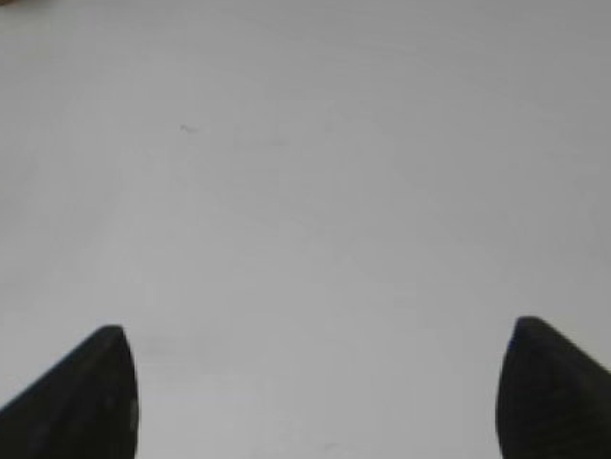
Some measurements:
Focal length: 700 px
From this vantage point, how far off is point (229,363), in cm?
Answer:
35.1 cm.
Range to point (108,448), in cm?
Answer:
10.4 cm.
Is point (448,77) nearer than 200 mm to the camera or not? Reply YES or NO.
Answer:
NO.
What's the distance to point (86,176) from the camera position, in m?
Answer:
0.434 m.
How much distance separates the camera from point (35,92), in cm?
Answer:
48.3 cm.
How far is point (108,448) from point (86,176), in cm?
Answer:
35.2 cm.
